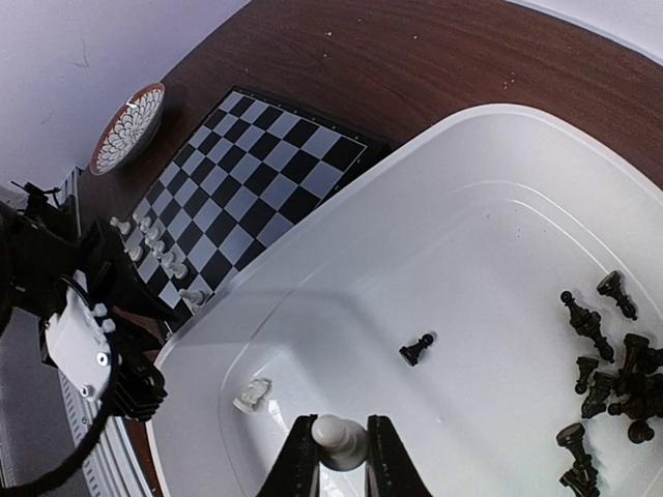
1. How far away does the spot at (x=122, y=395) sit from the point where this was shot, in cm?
14.8
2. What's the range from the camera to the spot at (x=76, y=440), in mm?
334
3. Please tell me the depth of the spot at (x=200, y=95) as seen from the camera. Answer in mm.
520
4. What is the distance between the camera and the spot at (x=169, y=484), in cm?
18.4
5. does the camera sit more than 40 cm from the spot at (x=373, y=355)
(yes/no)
no
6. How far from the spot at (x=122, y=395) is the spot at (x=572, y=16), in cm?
56.5
